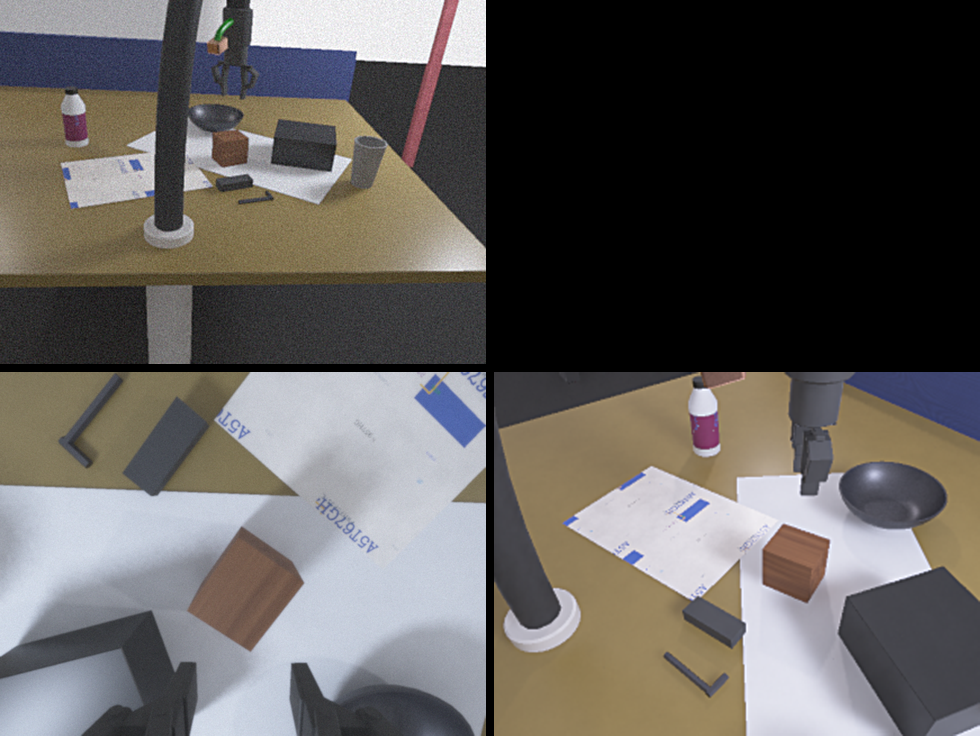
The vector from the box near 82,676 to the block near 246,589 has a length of 149 millimetres.
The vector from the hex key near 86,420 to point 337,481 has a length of 228 millimetres.
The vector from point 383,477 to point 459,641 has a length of 186 millimetres.
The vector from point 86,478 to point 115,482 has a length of 28 millimetres.
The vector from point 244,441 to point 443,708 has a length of 309 millimetres.
